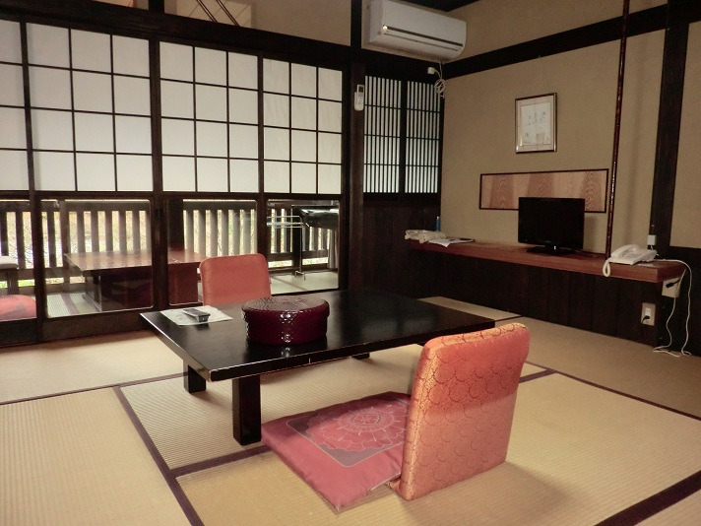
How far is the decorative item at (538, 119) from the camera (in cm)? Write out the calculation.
Edge pixels: (536, 95), (536, 152)
Real size: about 38.6 cm
Apparent size = 152 - 95 = 57 px
Focal length: about 530 px
Distance = focal length * real size / apparent size = 530 * 38.6 / 57 = 358.9 cm
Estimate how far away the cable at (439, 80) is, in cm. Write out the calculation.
Edge pixels: (434, 66), (440, 97)
Real size: about 25.1 cm
Apparent size = sqrt((440 - 434)^2 + (97 - 66)^2) = 32 px
Distance = focal length * real size / apparent size = 530 * 25.1 / 32 = 415.7 cm
